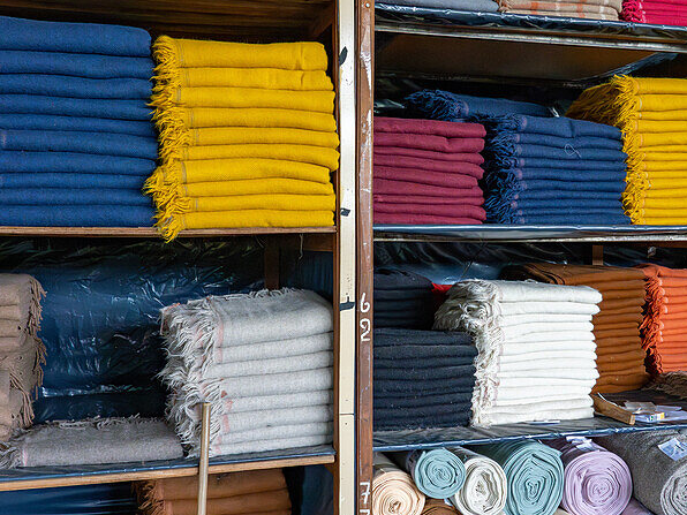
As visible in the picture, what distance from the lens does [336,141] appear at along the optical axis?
1950mm

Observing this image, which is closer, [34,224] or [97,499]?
[34,224]

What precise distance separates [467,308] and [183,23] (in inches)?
46.3

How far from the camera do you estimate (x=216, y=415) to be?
6.37 feet

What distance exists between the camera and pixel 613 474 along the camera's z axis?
2349 mm

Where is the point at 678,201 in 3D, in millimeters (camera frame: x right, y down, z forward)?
(1080, -182, 2366)

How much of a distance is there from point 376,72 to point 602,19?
2.80ft

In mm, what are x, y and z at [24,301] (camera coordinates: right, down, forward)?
(-899, 124, 2156)

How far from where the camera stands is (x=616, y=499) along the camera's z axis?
235cm

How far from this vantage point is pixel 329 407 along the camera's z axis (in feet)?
6.72

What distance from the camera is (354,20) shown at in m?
1.95

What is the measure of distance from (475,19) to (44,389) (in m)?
1.82

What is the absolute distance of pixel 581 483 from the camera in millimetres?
2336

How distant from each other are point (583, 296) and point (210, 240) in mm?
1288

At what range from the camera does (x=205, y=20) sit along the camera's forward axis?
2163mm

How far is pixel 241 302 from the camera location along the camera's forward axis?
2.12m

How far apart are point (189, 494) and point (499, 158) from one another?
1375 millimetres

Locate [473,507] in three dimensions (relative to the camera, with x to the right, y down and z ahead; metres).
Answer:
(0.39, 0.76, 2.24)

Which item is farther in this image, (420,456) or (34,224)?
(420,456)

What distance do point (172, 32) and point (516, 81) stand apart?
4.46 ft

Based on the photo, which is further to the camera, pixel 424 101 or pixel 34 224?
pixel 424 101
